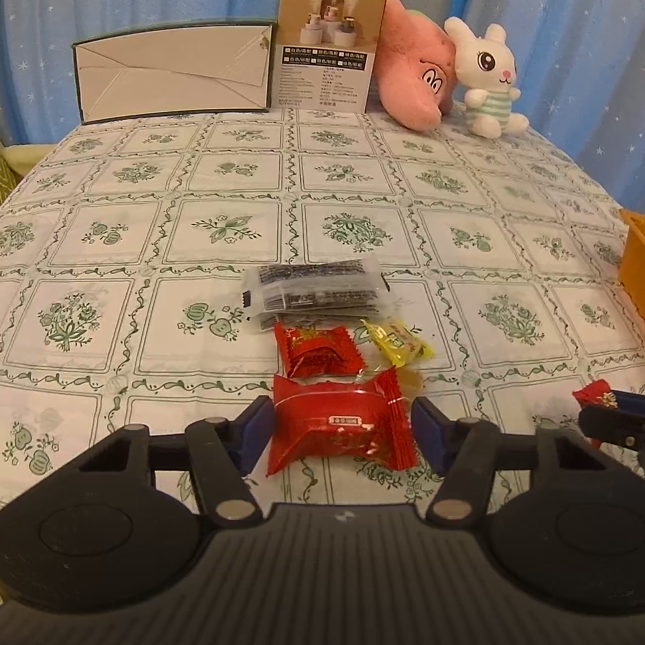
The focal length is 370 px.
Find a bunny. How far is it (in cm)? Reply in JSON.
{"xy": [484, 61], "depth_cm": 39.9}
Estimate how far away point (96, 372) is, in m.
0.173
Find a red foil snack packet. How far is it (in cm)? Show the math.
Pixel: (310, 352)
Opposite edges: (319, 330), (319, 374)
Apparent size = 374 - 330 = 44 px
Physical size ≈ 2.3 cm
Depth = focal length · physical size / apparent size = 370 · 2.3 / 44 = 19.3 cm
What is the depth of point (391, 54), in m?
0.427
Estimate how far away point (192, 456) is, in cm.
7.7
